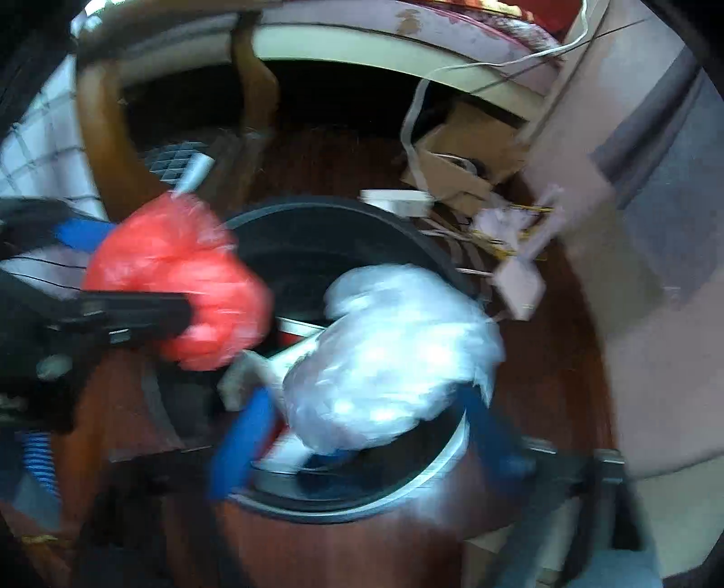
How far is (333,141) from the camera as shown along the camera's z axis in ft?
2.27

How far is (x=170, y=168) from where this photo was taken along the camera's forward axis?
1.377 feet

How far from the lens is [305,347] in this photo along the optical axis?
28.2cm

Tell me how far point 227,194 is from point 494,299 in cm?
54.1

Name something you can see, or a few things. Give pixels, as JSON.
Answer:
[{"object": "red bag", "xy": [181, 281]}, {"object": "clear plastic bag", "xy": [394, 362]}]

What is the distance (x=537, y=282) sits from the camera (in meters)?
0.54

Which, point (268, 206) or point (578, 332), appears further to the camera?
point (578, 332)

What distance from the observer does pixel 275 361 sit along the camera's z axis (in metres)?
0.27

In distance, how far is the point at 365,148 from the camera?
2.296ft

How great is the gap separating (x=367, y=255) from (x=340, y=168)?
0.48 metres

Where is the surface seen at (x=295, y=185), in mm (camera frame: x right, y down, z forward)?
(-159, -289, 574)

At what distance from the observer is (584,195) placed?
0.48m

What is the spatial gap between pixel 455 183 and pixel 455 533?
0.69 metres

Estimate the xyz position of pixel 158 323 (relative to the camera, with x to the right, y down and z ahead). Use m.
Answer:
(-0.071, 0.004, 0.077)

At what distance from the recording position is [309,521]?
0.11 metres

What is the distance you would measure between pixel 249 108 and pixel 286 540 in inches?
31.26

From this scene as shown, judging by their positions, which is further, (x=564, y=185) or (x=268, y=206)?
(x=564, y=185)

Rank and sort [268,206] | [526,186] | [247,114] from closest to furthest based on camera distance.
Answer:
1. [268,206]
2. [247,114]
3. [526,186]
